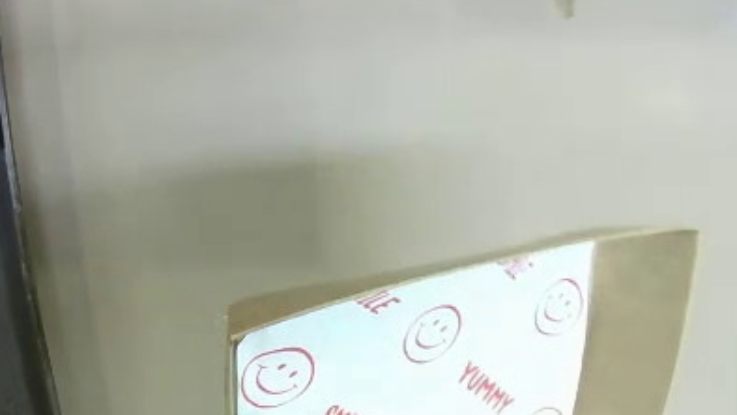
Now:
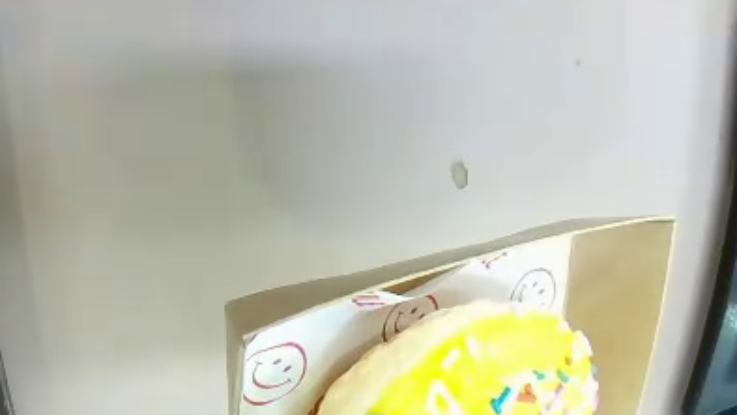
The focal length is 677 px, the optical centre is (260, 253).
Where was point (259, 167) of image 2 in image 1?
out of view
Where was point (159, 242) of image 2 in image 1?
[226, 66]
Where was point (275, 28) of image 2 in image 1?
out of view
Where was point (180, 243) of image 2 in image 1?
[251, 69]
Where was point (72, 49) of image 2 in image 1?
out of view
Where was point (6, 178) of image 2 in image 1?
out of view
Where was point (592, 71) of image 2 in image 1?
out of view
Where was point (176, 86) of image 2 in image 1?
out of view
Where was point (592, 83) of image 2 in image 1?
out of view
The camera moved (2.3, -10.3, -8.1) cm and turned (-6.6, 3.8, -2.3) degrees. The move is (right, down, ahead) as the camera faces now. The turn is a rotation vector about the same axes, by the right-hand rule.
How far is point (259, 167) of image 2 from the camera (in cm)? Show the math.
Same point in image 1: out of view, so can't triangulate
Depth ~ 33.7 cm
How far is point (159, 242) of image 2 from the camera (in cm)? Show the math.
Same point in image 1: (226, 66)
Lens distortion: small
With the camera's turn undone = (226, 66) rotated by (6.6, -3.8, 2.3) degrees = (188, -25)
Disparity in y = -25 - 242 = -267 px
Pixels from centre = -25 - 253 = -278 px
Depth = (focal length * move down - pixels from centre * move ahead) / disparity = (677 * (-10.3) - (-278) * (-8.1)) / (-267) = (-6973.1 - 2251.8) / (-267) = -9224.9 / (-267) = 34.6 cm
